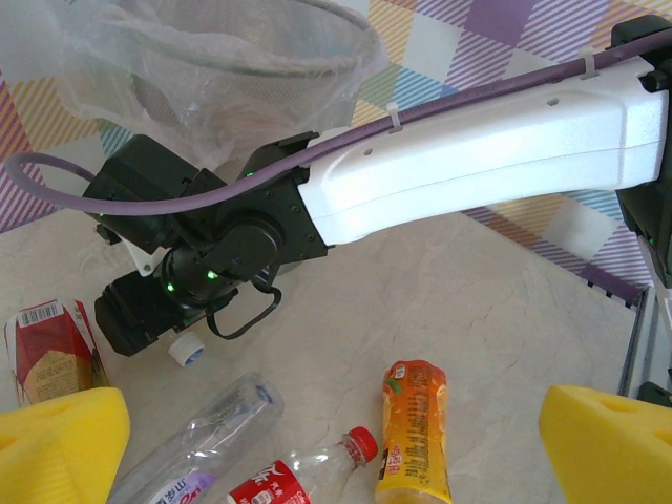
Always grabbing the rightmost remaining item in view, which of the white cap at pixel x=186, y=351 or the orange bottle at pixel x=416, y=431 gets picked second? The white cap
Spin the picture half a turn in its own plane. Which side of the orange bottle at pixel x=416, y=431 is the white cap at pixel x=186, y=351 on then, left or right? Right
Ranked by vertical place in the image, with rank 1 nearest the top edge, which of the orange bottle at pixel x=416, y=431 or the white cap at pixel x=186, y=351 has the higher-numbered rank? The orange bottle
